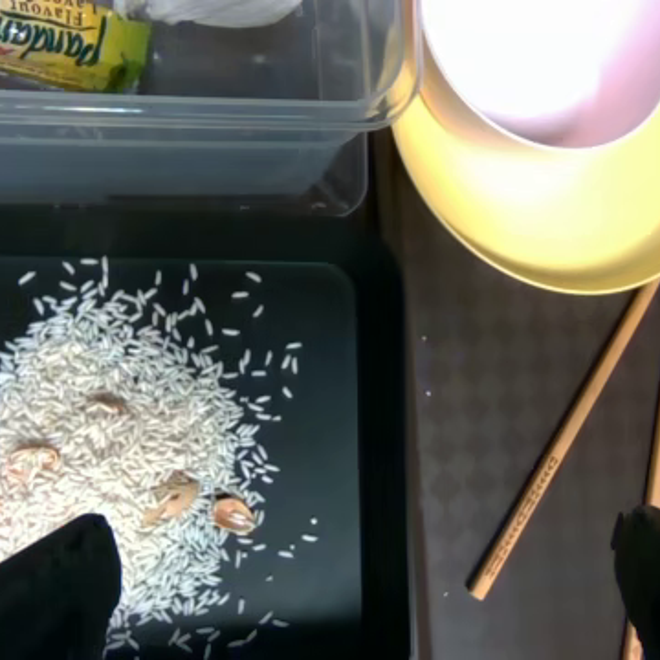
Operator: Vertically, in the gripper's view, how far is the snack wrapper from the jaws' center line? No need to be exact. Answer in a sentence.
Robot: Go 7 cm up.
